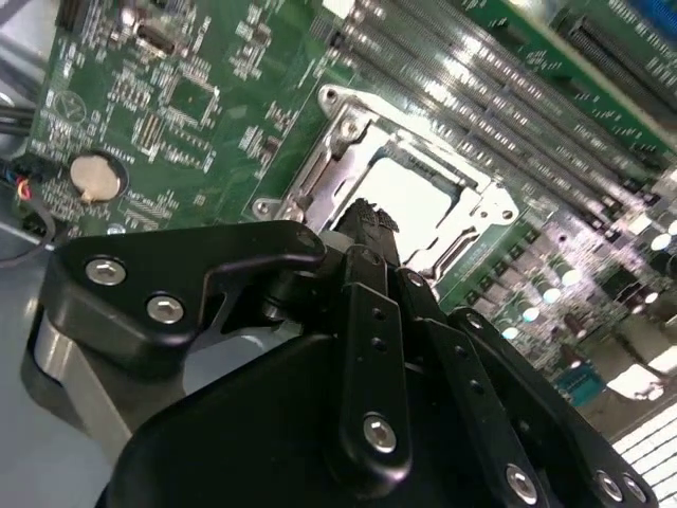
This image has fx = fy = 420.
**Question:** How far does the chip at pixel (406, 205) lie from the point of view of this shot? [centimeters] Tell me briefly.
**Answer:** Looks like 17.8 cm.

**Question:** Depth of the point at (445, 211) minus depth of the point at (132, 235)? [centimeters] Tell me briefly.
**Answer:** It's 9.9 cm deeper.

**Question:** distance camera the point at (606, 83)
[centimeters] Tell me briefly.
**Answer:** Roughly 13.0 cm.

**Question:** Which object lies further away from the lens, the point at (91, 252) or the point at (501, 147)? Tell me briefly.
**Answer:** Probably the point at (501, 147).

**Question:** Let me know the depth of the point at (106, 85). [centimeters] Tell me briefly.
**Answer:** Close to 16.0 cm.

**Question:** What distance separates the point at (93, 54) from the camera? [centimeters] Tell me briefly.
**Answer:** Estimated at 15.4 cm.

**Question:** Can you estimate how far the chip at pixel (406, 205) is from the point at (501, 147)? [centimeters] Tell me briefly.
**Answer:** ~4.5 cm

